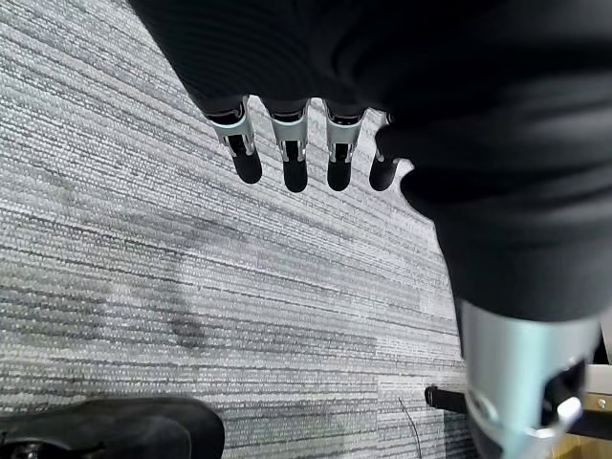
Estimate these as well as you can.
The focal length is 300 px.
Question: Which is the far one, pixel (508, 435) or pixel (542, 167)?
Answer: pixel (508, 435)

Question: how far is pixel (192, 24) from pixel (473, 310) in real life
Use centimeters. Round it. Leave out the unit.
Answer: 9

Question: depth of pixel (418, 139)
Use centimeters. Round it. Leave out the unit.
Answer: 6

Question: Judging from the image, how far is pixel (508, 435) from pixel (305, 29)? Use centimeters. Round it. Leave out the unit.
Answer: 11

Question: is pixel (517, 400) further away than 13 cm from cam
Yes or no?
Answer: no

